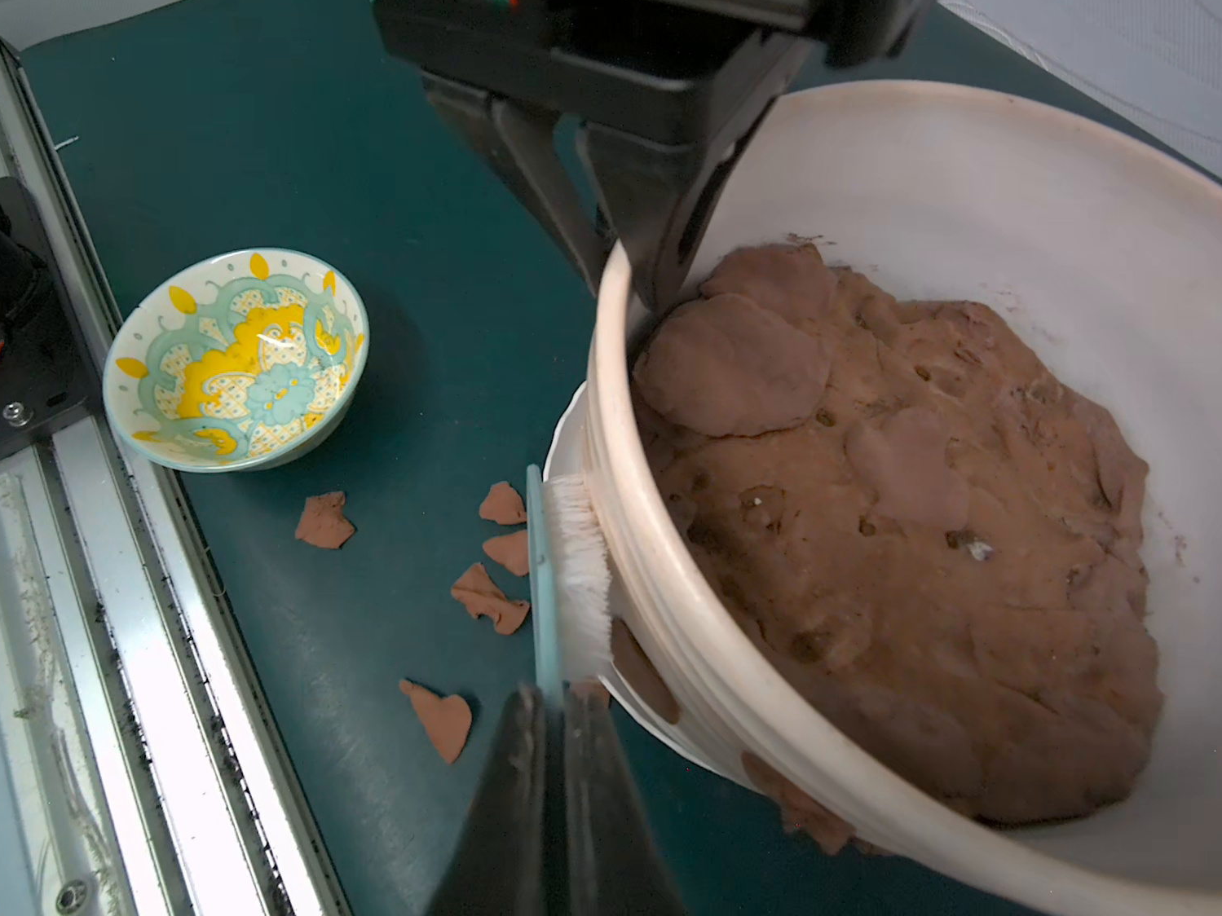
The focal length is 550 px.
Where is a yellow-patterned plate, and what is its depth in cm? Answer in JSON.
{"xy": [240, 350], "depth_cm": 32.8}
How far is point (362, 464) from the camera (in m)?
0.312
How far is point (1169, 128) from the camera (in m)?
0.432
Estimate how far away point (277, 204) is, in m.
0.401
